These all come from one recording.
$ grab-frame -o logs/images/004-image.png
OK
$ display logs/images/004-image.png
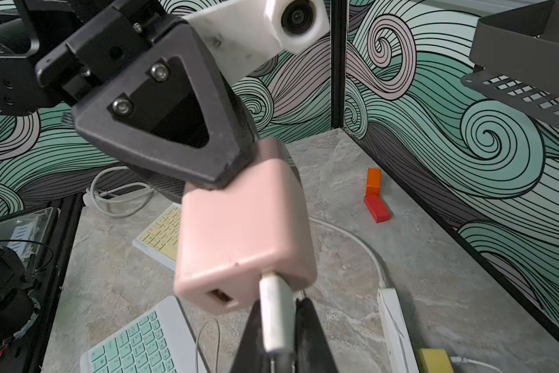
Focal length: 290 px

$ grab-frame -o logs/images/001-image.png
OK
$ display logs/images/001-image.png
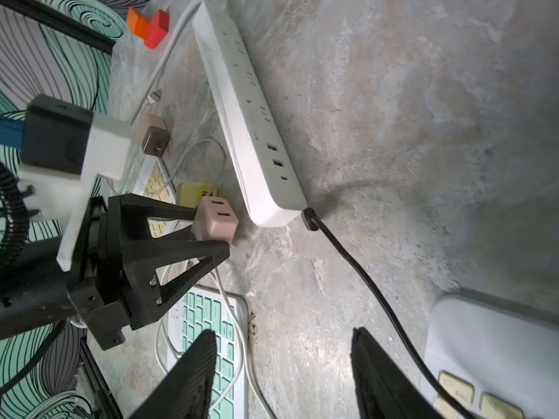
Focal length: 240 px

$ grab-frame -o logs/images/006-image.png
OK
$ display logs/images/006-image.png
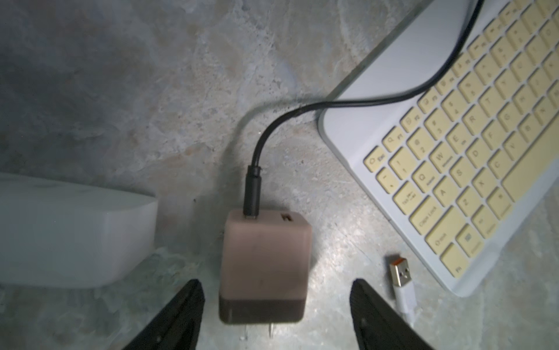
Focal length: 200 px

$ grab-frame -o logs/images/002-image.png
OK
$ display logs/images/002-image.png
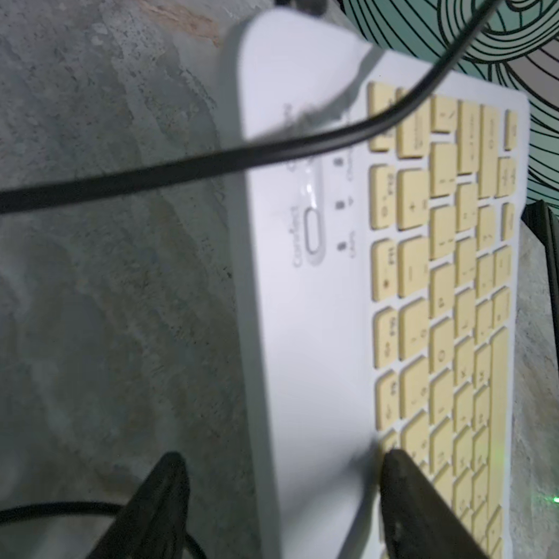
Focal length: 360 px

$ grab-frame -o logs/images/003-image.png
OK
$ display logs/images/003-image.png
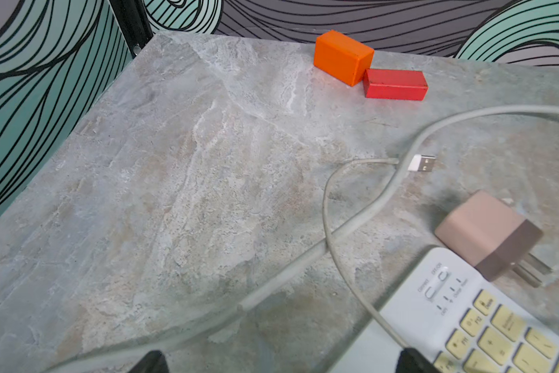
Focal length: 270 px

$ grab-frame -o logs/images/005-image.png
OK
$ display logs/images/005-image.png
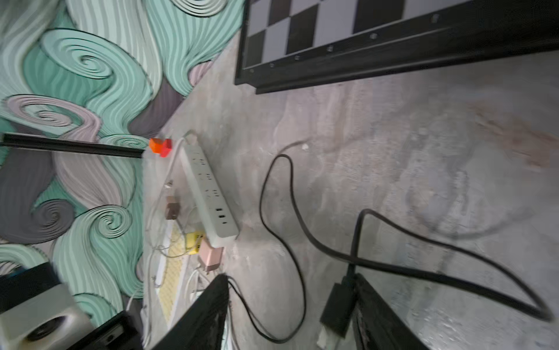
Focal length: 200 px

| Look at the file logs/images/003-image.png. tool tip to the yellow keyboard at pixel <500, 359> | 14 cm |
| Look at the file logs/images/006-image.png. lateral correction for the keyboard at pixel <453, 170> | right |
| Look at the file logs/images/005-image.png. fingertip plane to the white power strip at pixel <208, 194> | 24 cm |
